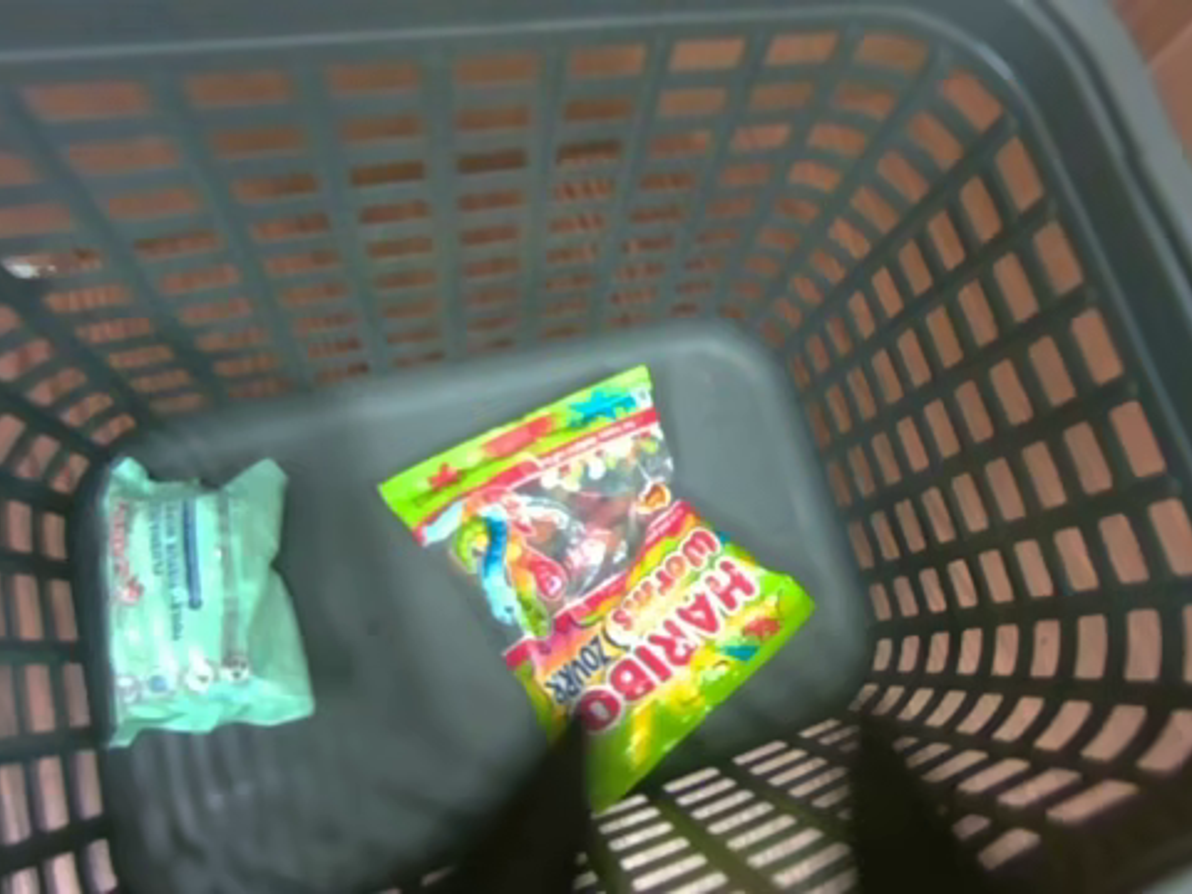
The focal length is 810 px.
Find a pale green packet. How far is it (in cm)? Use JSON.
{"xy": [204, 641], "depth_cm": 32.9}
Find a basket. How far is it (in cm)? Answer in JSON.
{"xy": [311, 227], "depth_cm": 29.0}
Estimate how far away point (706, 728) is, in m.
0.408
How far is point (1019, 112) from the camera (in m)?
0.285
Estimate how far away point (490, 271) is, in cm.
35.3
